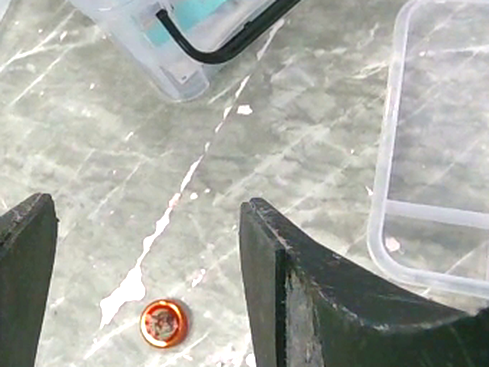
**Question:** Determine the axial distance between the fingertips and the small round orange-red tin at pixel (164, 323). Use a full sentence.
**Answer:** The remaining forward travel before the fingers are even with the small round orange-red tin at pixel (164, 323) is 3.7 centimeters.

